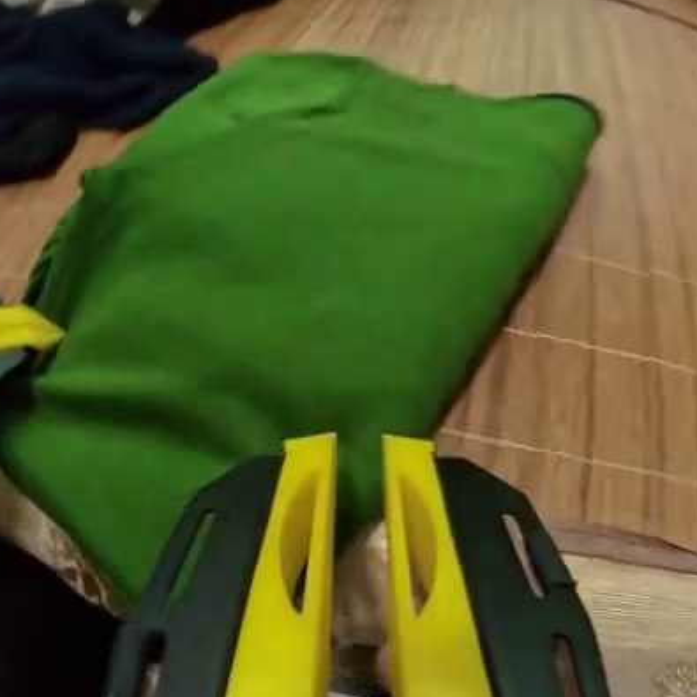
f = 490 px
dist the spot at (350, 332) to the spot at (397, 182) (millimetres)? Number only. 102
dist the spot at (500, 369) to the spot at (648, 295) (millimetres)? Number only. 117
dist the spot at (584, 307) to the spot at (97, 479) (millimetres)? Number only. 282
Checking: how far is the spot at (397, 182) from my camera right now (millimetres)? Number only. 280
